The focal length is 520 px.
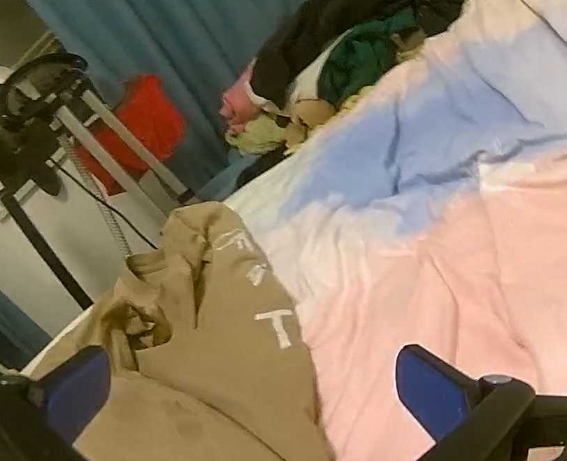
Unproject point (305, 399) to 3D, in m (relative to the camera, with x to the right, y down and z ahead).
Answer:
(0.015, 0.112, 0.333)

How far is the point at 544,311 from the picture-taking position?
254mm

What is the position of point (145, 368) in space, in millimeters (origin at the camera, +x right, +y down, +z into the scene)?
(-130, 131, 469)

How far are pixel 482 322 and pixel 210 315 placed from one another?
262mm

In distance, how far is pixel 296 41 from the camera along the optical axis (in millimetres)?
1208

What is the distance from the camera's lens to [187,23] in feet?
4.98

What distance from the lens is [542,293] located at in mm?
266

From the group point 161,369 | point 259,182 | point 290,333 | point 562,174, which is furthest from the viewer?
point 259,182

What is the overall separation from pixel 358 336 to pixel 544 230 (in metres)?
0.15

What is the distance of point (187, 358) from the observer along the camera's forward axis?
44.5 cm

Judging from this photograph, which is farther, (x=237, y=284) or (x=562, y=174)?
(x=237, y=284)

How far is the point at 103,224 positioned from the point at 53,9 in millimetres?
787

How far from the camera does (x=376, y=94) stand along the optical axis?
1.989ft

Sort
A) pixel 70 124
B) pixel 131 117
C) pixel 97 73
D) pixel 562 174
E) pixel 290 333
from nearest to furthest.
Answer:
pixel 562 174 → pixel 290 333 → pixel 70 124 → pixel 131 117 → pixel 97 73

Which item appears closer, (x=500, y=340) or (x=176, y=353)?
(x=500, y=340)

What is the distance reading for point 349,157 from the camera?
0.54 metres

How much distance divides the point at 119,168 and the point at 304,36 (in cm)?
54.5

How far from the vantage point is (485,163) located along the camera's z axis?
0.40 metres

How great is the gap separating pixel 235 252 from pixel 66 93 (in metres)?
0.90

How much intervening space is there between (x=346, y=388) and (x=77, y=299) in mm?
1136

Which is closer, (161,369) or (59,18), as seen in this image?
(161,369)

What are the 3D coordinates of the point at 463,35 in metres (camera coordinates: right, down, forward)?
(0.217, -0.232, 0.564)

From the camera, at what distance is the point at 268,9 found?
1533 mm
